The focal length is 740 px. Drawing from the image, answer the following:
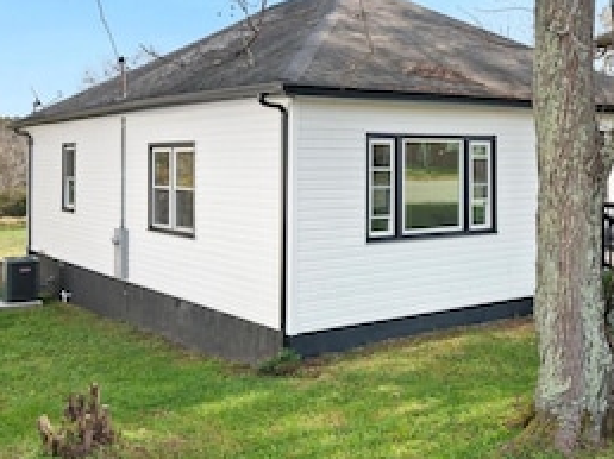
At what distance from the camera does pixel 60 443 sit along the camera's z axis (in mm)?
5515

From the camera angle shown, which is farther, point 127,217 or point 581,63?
point 127,217

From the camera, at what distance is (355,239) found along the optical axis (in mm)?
8493

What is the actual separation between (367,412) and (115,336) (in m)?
5.01

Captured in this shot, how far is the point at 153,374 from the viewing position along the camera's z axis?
324 inches

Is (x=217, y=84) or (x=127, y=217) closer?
(x=217, y=84)

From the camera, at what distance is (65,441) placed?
5541 millimetres

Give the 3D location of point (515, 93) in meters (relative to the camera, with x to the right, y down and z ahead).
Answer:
(2.76, -1.80, 9.49)

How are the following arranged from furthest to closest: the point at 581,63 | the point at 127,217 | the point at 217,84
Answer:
the point at 127,217
the point at 217,84
the point at 581,63

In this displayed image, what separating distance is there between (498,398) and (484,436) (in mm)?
1020

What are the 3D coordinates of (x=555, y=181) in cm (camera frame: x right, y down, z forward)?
(172, -34, 501)

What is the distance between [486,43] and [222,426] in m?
8.00

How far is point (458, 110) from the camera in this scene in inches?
362

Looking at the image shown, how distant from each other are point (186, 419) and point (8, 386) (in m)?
2.41

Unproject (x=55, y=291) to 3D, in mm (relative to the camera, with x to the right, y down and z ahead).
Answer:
(-4553, 1078, 13813)

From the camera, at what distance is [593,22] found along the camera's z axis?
495cm

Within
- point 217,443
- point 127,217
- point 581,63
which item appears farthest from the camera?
point 127,217

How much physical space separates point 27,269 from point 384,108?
7.55 meters

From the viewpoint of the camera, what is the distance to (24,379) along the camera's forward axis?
8.11 meters

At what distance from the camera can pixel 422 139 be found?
8.93 metres

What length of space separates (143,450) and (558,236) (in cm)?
340

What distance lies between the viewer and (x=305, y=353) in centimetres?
831
